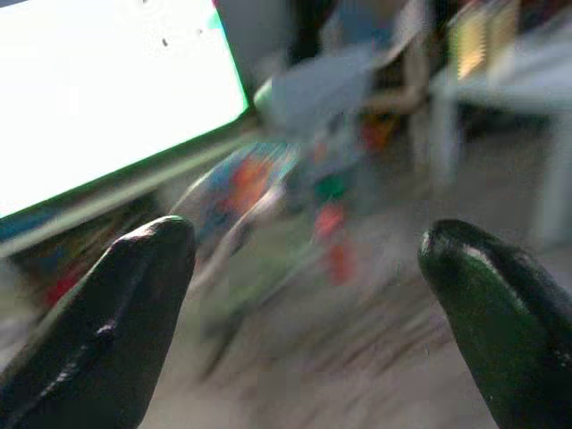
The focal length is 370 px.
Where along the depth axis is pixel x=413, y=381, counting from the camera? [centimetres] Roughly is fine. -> ~87 centimetres.
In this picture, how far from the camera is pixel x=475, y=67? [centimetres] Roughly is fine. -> ~114 centimetres.
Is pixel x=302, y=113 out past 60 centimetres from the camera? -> Yes.
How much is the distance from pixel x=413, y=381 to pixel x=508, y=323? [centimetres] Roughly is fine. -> ~92 centimetres.
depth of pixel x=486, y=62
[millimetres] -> ~1117 millimetres.
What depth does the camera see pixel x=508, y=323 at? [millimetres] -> ~70 millimetres.
